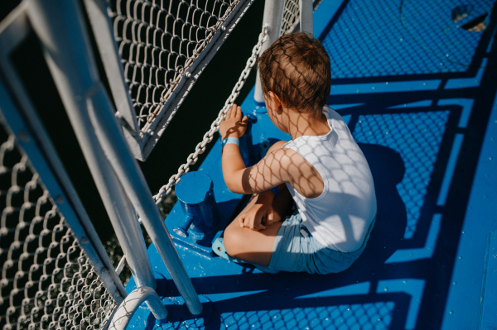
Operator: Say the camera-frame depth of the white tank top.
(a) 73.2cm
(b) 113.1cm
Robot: b
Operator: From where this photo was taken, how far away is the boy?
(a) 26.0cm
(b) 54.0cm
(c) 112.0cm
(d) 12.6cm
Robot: c
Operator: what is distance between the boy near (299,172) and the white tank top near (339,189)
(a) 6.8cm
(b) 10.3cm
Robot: b
